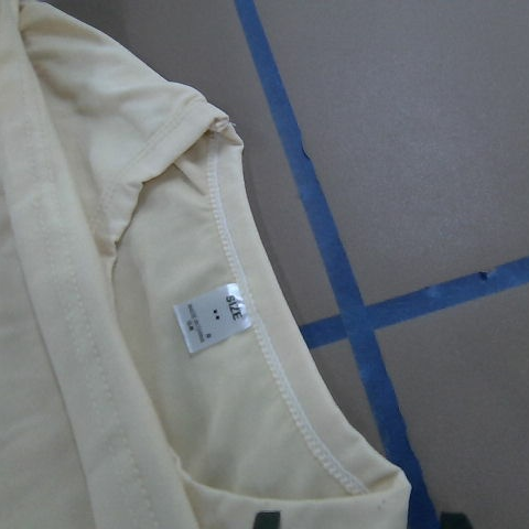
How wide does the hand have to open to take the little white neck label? My estimate is 1.0 inches.
